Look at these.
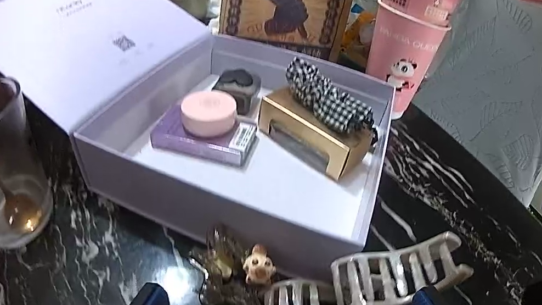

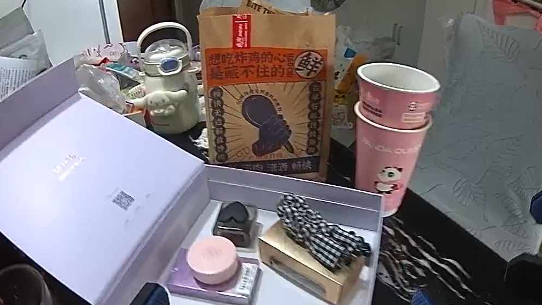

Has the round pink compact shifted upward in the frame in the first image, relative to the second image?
yes
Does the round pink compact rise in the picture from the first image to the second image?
no
